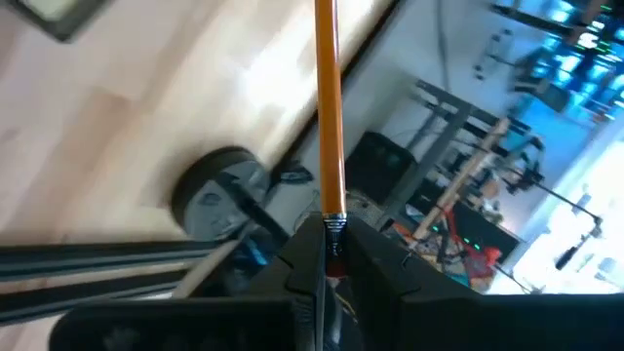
1. How far off is the slim orange wooden pencil at (x=328, y=107) from whoever took this picture, in inches? Return JSON.
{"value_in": 4.2}
2. How far is point (x=278, y=29) from where the picture was taken, in inches? Return JSON.
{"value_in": 12.9}
3. In this picture, how far from the camera is point (x=186, y=204), in inches? Return JSON.
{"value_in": 13.5}
4. Does the camera see point (x=536, y=183) at a greater distance than point (x=500, y=87)? Return JSON.
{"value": false}
